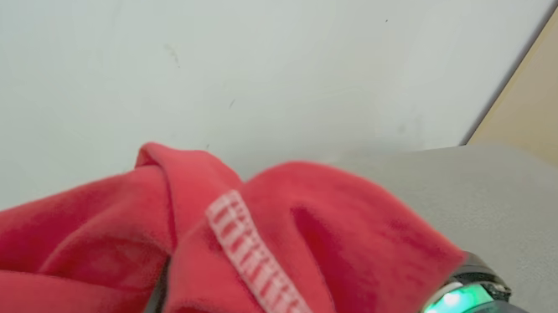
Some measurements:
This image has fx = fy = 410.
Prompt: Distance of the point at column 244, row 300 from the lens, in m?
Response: 0.070

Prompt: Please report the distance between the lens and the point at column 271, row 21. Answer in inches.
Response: 32.1

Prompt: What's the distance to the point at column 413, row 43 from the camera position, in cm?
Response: 118.9

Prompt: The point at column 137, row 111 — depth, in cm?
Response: 69.9

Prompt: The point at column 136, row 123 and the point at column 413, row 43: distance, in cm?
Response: 78.4

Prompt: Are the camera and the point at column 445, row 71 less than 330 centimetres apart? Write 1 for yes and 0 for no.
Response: 1

